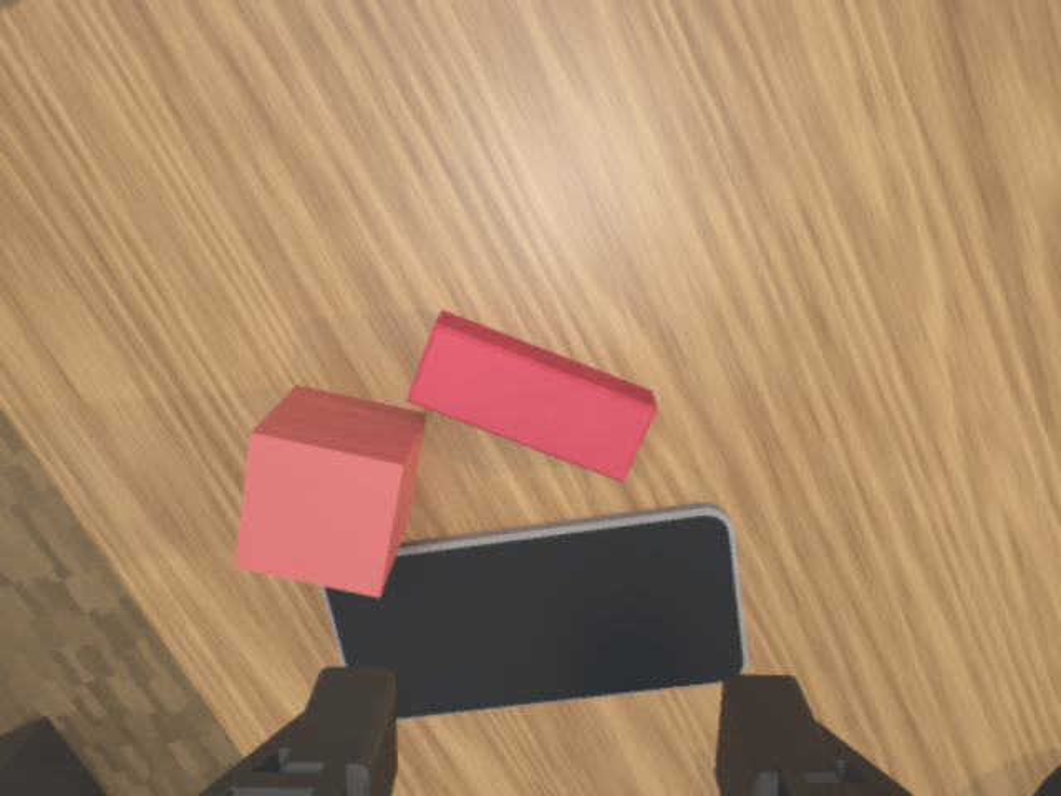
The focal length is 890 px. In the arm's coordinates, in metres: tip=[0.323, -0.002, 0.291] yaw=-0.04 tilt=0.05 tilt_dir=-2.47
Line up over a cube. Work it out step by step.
Cube: pixel (329, 490)
Spot straight below the gripper: (567, 329)
Error right in the picture ≈ -0.073 m
Error up in the picture ≈ -0.041 m
Picture right, in the arm's axes = (cos(yaw), sin(yaw)) = (cos(-0.04), sin(-0.04)) = (0.999, -0.040)
Picture up, in the arm's axes = (-sin(yaw), cos(yaw)) = (0.040, 0.999)
Move = error right * picture right + error up * picture up = -0.073 * (0.999, -0.040) + (-0.041) * (0.040, 0.999) = (-0.075, -0.038) m
Goal = tip + move = (0.323, -0.002) + (-0.075, -0.038) = (0.248, -0.040) m
Length of the move = sqrt((-0.075)^2 + (-0.038)^2) = 0.084 m
Already lined up (within 0.02 m)? 0.084 >= 0.02, so no
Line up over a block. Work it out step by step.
Block: pixel (532, 397)
Spot straight below the gripper: (567, 329)
Error right in the picture ≈ -0.011 m
Error up in the picture ≈ -0.017 m
Picture right, in the arm's axes = (cos(yaw), sin(yaw)) = (cos(-0.04), sin(-0.04)) = (0.999, -0.040)
Picture up, in the arm's axes = (-sin(yaw), cos(yaw)) = (0.040, 0.999)
Move = error right * picture right + error up * picture up = -0.011 * (0.999, -0.040) + (-0.017) * (0.040, 0.999) = (-0.012, -0.017) m
Goal = tip + move = (0.323, -0.002) + (-0.012, -0.017) = (0.311, -0.019) m
Length of the move = sqrt((-0.012)^2 + (-0.017)^2) = 0.021 m
Already lined up (within 0.02 m)? 0.021 >= 0.02, so no
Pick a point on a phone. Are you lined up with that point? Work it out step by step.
Phone: pixel (552, 612)
Spot straight below the gripper: (567, 329)
Error right in the picture ≈ -0.004 m
Error up in the picture ≈ -0.107 m
Picture right, in the arm's axes = (cos(yaw), sin(yaw)) = (cos(-0.04), sin(-0.04)) = (0.999, -0.040)
Picture up, in the arm's axes = (-sin(yaw), cos(yaw)) = (0.040, 0.999)
Move = error right * picture right + error up * picture up = -0.004 * (0.999, -0.040) + (-0.107) * (0.040, 0.999) = (-0.008, -0.107) m
Goal = tip + move = (0.323, -0.002) + (-0.008, -0.107) = (0.315, -0.109) m
Length of the move = sqrt((-0.008)^2 + (-0.107)^2) = 0.107 m
Lined up (within 0.02 m)? 0.107 >= 0.02, so no
